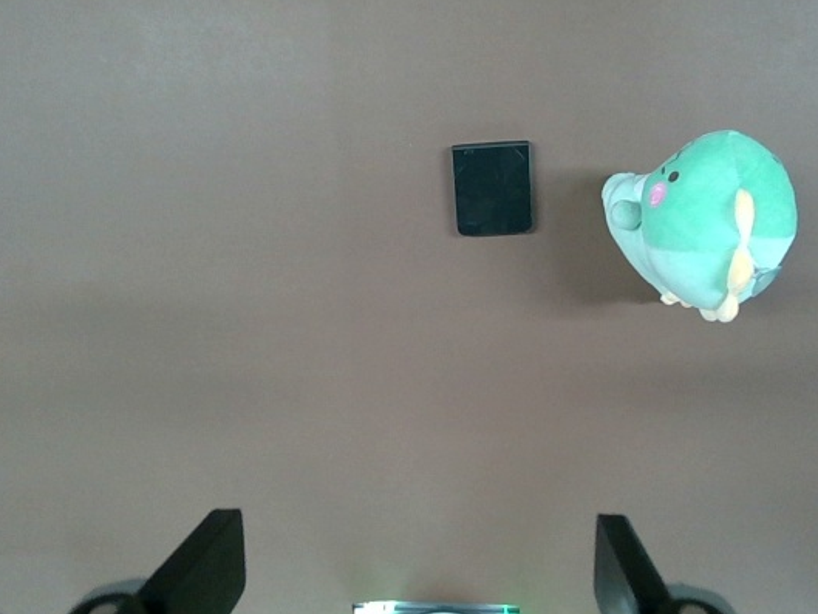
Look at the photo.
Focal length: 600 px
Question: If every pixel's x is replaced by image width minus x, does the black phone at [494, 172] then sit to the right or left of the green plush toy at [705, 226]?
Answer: Right.

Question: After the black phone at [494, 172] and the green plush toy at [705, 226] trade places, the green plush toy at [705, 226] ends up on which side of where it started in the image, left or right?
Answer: Left.

